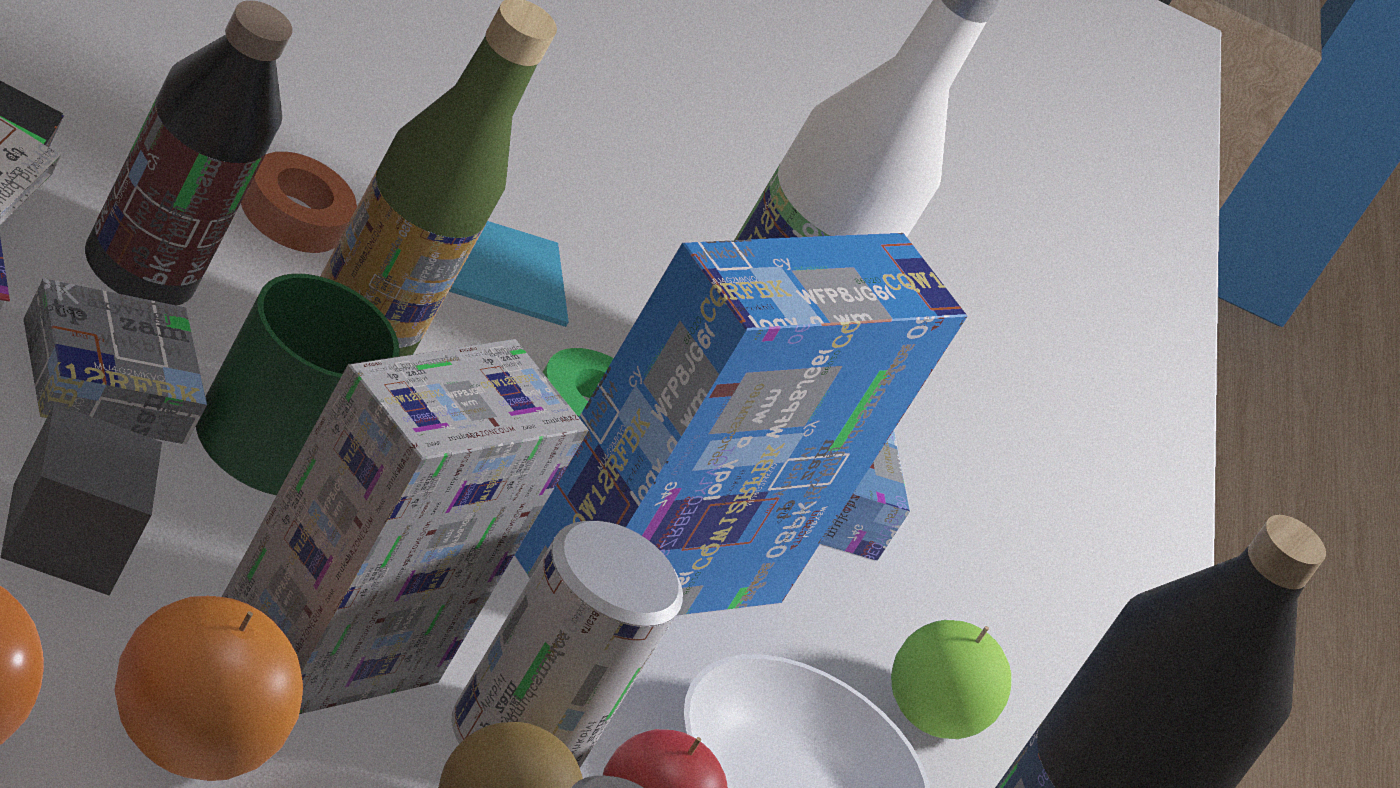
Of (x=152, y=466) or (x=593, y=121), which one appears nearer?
(x=152, y=466)

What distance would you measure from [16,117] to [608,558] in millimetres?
431

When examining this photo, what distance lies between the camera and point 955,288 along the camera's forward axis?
100.67 inches

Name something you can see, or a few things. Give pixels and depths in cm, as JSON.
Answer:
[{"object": "mug", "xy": [287, 374], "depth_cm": 209.2}]

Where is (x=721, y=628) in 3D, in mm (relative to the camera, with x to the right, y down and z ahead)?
(11, 118, 2217)

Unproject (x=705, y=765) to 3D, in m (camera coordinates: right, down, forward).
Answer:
(0.003, 0.173, 2.041)

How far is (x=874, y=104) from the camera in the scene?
2.222 metres

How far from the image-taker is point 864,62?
2.703 metres

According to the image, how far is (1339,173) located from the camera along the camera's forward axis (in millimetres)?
4469

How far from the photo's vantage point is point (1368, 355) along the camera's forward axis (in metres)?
4.627

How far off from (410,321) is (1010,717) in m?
0.376

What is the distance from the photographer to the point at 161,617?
6.345ft

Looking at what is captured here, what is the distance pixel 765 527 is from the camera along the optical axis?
218.9 centimetres

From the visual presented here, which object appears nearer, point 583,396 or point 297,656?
point 297,656

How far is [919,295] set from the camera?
213.4 cm

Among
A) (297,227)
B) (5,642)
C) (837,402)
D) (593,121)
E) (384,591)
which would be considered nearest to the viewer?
(5,642)

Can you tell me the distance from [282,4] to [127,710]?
63.9cm

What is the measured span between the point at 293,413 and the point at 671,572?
0.211 meters
